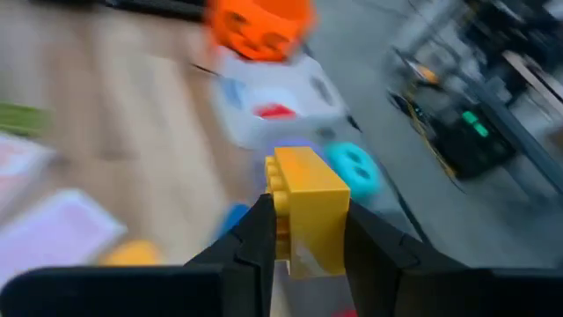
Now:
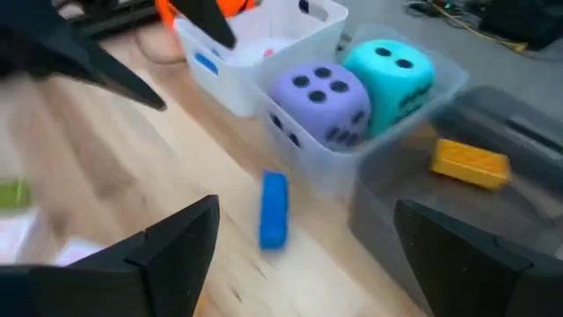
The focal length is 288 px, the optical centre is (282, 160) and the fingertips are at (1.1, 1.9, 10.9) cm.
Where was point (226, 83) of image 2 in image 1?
[239, 121]
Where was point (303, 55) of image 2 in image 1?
[301, 130]
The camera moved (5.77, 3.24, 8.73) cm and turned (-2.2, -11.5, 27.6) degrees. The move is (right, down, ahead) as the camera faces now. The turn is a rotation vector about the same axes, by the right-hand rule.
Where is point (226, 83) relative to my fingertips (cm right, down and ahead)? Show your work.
In image 1: (239, 121)
Lens distortion: small
Without the rotation = (239, 121) rotated by (2.2, 11.5, -27.6) degrees = (279, 121)
Parallax in x = 279 − 226 = 53 px
Pixels from centre = 279 − 282 = -3 px
Depth = (focal length × move right − pixels from centre × move ahead) ÷ parallax = (288 × 5.77 − (-3) × 8.73) ÷ 53 = (1661.76 − (-26.19)) ÷ 53 = 1687.95 ÷ 53 = 31.8 cm
Right of the camera = (x − centre x) × depth ÷ focal length = (226 − 282) × 31.8 ÷ 288 = -6.2 cm
Down from the camera = (y − centre y) × depth ÷ focal length = (83 − 160) × 31.8 ÷ 288 = -8.5 cm
From the fingertips = (right, down, depth) − fingertips = (-6.2, -8.5, 31.8) − (1.1, 1.9, 10.9) = (-7.3, -10.4, 20.9) cm
Would the fingertips close on that exact spot? no
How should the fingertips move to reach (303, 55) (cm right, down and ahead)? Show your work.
In image 1: (301, 130)
Lens distortion: small
Without the rotation = (301, 130) rotated by (2.2, 11.5, -27.6) degrees = (339, 99)
Parallax in y = 99 − 55 = 44 px
Pixels from centre = 99 − 160 = -61 px
Depth = (focal length × move down − pixels from centre × move ahead) ÷ parallax = (288 × 3.24 − (-61) × 8.73) ÷ 44 = (933.12 − (-532.53)) ÷ 44 = 1465.65 ÷ 44 = 33.3 cm
Right of the camera = (x − centre x) × depth ÷ focal length = (303 − 282) × 33.3 ÷ 288 = 2.4 cm
Down from the camera = (y − centre y) × depth ÷ focal length = (55 − 160) × 33.3 ÷ 288 = -12.1 cm
From the fingertips = (right, down, depth) − fingertips = (2.4, -12.1, 33.3) − (1.1, 1.9, 10.9) = (1.3, -14.0, 22.4) cm
Would the fingertips close on that exact spot? no
